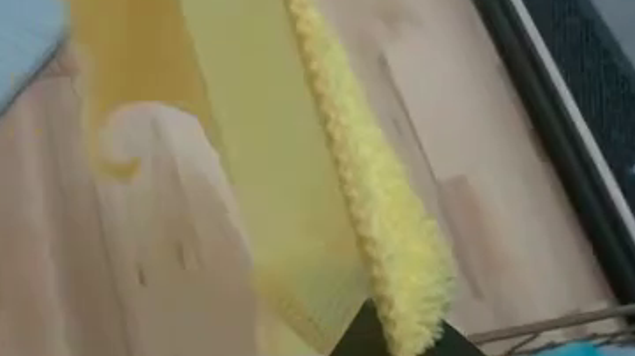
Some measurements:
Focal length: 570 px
**Question:** How far is pixel (537, 126) from me, looking through this camera?
A: 442 millimeters
B: 706 millimeters
**Answer:** A

**Question:** Report the point-to-point distance between pixel (355, 44) and pixel (201, 314).
A: 926 millimeters
B: 239 millimeters
C: 470 millimeters
D: 121 millimeters
**Answer:** B

**Question:** Is it the case that pixel (201, 314) is closer to the camera than pixel (348, 11)?
A: Yes
B: No
**Answer:** A

**Question:** What's the z-distance of pixel (554, 13) from the camera?
A: 1486 millimeters
B: 875 millimeters
**Answer:** B

**Question:** Work out how far pixel (448, 207) is from the camera's viewpoint.
A: 406 millimeters
B: 754 millimeters
**Answer:** A

**Question:** Tell me if pixel (503, 293) is beyond 190 millimeters from the camera.
A: Yes
B: No
**Answer:** A

